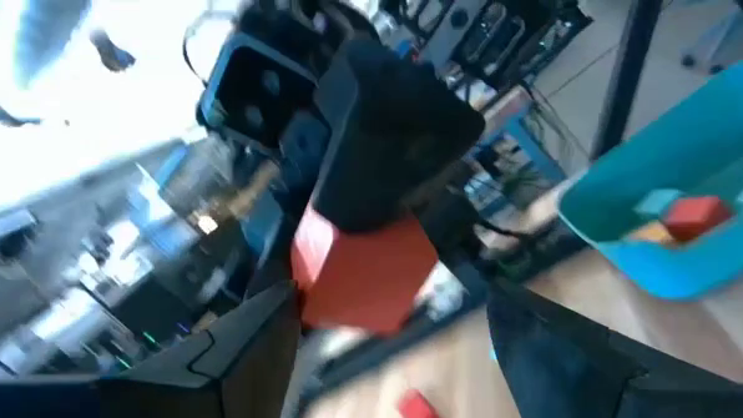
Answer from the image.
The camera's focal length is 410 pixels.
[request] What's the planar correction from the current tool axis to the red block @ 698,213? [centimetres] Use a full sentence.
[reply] Aligning the claw with the red block @ 698,213 in the gripper's frame takes 23.7 centimetres to the right and 3.5 centimetres down.
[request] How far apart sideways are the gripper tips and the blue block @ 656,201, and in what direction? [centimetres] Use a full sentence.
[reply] The lateral offset of the blue block @ 656,201 from the gripper fingertips is 26.0 centimetres to the right.
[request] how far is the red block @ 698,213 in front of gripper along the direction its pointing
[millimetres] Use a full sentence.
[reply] The forward offset of the red block @ 698,213 from the gripper's fingertips along the gripper's pointing direction is 184 millimetres.
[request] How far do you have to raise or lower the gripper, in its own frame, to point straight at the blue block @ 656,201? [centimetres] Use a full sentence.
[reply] The up/down offset of the blue block @ 656,201 from the tool axis, in the gripper's own frame, is 4.7 centimetres down.
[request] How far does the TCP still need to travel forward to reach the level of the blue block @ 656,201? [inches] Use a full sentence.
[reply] Depth-wise, along the approach, the blue block @ 656,201 lies in front of the fingers by 10.2 inches.
